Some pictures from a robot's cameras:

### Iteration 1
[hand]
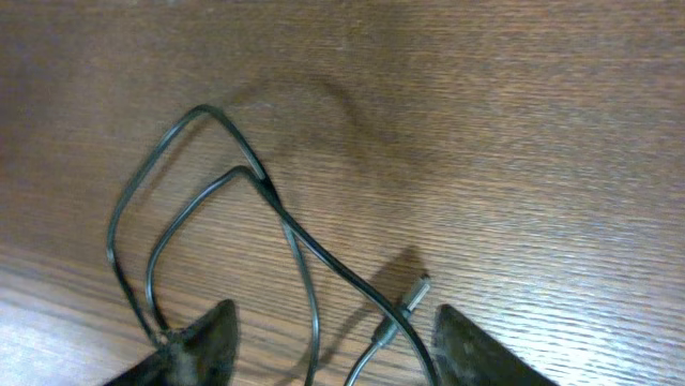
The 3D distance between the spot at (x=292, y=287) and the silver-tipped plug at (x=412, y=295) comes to 5 centimeters.
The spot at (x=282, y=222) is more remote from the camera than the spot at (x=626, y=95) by 4 centimeters.

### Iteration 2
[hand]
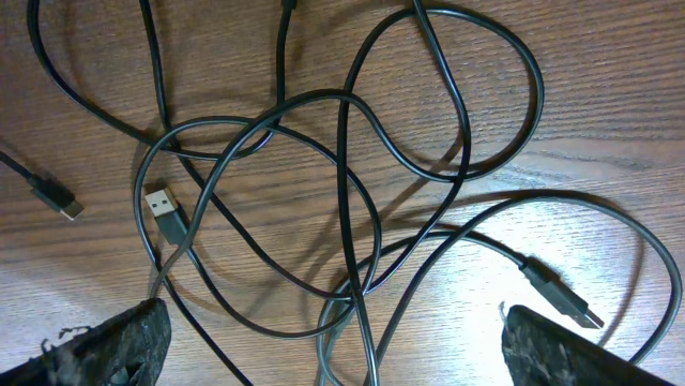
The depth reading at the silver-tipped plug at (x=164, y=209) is 18 centimeters.
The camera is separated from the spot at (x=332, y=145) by 17 centimeters.
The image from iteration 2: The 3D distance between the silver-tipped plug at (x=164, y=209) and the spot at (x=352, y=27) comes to 13 centimeters.
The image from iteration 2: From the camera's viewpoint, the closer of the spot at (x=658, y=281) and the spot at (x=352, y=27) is the spot at (x=352, y=27).
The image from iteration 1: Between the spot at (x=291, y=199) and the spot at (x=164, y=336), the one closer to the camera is the spot at (x=291, y=199).
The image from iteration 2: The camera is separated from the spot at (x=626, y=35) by 14 centimeters.
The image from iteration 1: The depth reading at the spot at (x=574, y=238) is 12 centimeters.
